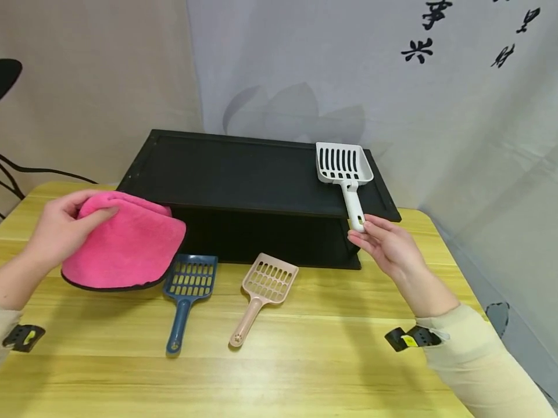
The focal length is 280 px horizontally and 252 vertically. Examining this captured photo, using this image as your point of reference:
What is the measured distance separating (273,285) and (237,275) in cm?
7.4

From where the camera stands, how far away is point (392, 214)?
475 millimetres

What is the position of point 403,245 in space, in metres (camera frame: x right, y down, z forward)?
(0.164, 0.054, 0.373)

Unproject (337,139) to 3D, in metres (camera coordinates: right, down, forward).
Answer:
(0.123, -0.165, 0.594)

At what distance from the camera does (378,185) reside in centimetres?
51.7

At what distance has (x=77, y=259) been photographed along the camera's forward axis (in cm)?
35.5

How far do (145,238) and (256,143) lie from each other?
0.329 metres

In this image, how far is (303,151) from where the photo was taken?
61.3 cm

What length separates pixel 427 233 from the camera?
2.261 ft

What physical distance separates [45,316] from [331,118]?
0.628 metres

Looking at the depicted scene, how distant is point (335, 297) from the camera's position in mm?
546

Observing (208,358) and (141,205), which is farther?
(208,358)

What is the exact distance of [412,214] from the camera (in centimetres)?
75.3

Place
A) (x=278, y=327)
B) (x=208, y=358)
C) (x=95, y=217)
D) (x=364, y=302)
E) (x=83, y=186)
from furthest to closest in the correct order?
(x=83, y=186), (x=364, y=302), (x=278, y=327), (x=208, y=358), (x=95, y=217)

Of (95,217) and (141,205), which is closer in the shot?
(95,217)

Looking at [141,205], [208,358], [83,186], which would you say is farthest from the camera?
[83,186]

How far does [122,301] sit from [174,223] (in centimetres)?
19.2

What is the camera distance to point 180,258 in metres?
0.542

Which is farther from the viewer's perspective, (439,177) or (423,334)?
(439,177)

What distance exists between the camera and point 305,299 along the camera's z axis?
1.736ft

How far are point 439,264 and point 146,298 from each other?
59.5cm

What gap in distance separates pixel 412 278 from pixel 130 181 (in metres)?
0.437

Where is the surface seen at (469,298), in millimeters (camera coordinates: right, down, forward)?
(397, 207, 588)
